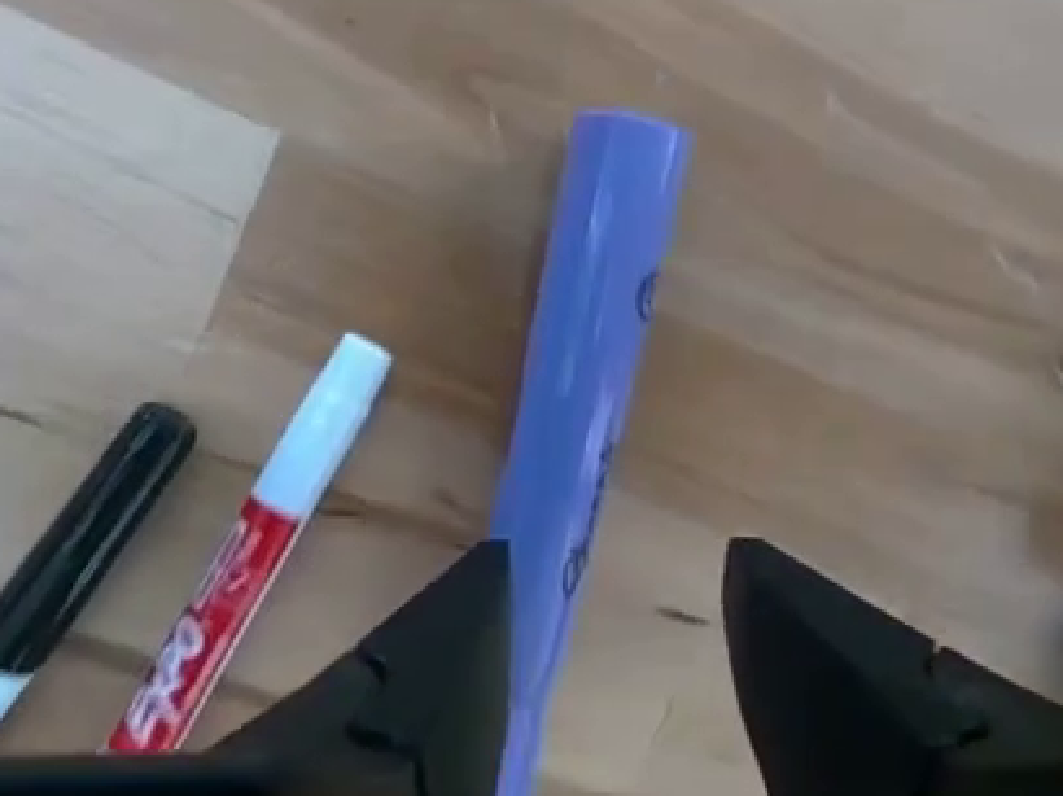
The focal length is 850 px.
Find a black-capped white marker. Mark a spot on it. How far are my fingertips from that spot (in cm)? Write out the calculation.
Where the fingertips would meet: at (626, 574), depth ≈ 10.9 cm
Black-capped white marker: at (22, 626), depth ≈ 12.7 cm
Ahead = object depth - fingertip depth = 12.7 - 10.9 = 1.8 cm
Right of the fingertips ≈ -9.0 cm
Down from the fingertips ≈ 1.1 cm
Distance = sqrt(ahead^2 + right^2 + down^2) = sqrt(1.8^2 + (-9.0)^2 + 1.1^2) = 9.2 cm
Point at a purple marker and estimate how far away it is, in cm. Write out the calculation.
Position in the image: (626, 146)
Opposite edges: (508, 459), (604, 481)
Span in pixels = sqrt((604 - 508)^2 + (481 - 459)^2) = 98 px
True span ≈ 1.5 cm
Depth = focal length * true span / span in pixels = 850 * 1.5 / 98 = 13.0 cm
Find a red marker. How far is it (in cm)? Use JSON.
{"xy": [327, 423], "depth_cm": 13.2}
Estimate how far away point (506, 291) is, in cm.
14.1
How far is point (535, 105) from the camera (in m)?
0.137
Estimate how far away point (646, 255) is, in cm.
12.6
